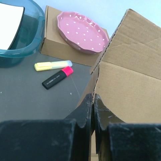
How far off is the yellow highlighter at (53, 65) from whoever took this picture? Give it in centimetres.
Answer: It's about 39.9cm away.
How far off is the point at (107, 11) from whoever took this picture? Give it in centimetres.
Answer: It's about 52.6cm away.
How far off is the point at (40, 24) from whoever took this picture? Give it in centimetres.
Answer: It's about 36.5cm away.
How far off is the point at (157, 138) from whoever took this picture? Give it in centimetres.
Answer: It's about 2.9cm away.
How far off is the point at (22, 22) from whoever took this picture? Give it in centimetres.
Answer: It's about 44.1cm away.
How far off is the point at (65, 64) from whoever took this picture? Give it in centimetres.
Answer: It's about 42.2cm away.
